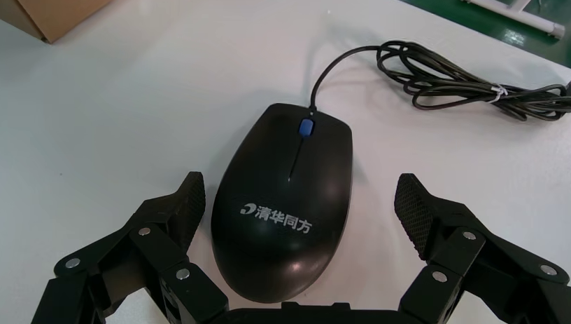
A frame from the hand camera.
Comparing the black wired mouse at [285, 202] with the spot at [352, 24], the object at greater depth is the spot at [352, 24].
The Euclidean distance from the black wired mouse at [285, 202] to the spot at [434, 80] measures 0.144 m.
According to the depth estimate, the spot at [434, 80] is 0.207 m from the camera.
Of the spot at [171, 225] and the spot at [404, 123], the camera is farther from the spot at [404, 123].
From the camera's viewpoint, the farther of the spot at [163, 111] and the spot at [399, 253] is the spot at [163, 111].
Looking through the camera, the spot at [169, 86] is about 0.211 m away.
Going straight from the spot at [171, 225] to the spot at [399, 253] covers 0.122 m.
